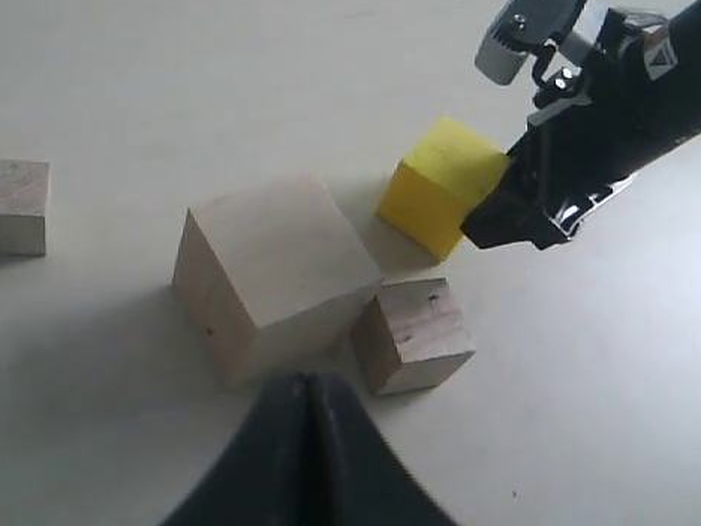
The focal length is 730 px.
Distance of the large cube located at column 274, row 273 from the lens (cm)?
Roughly 37.4 cm
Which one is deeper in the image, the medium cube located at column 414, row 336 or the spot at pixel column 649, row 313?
The spot at pixel column 649, row 313
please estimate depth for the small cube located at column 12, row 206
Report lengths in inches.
Roughly 15.5 in
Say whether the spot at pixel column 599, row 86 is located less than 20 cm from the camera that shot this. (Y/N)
N
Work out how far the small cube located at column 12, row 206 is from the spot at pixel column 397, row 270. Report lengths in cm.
Roughly 24.5 cm
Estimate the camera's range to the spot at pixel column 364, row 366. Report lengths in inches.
Roughly 17.6 in
